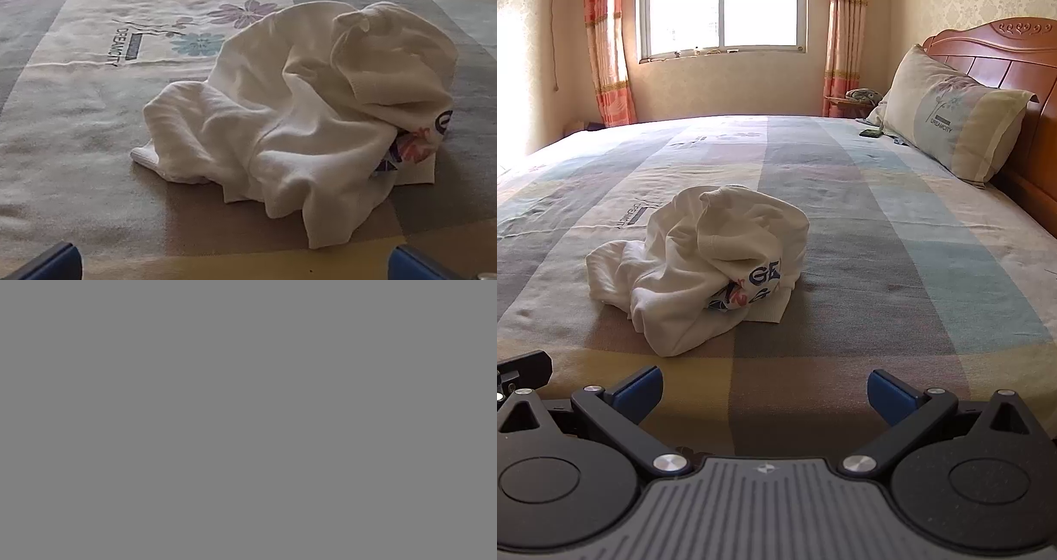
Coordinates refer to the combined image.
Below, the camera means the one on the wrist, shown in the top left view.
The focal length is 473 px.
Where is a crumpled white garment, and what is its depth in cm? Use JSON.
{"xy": [304, 115], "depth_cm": 32.4}
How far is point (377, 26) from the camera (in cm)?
31.9
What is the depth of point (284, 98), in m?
0.354
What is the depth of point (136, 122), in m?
0.424
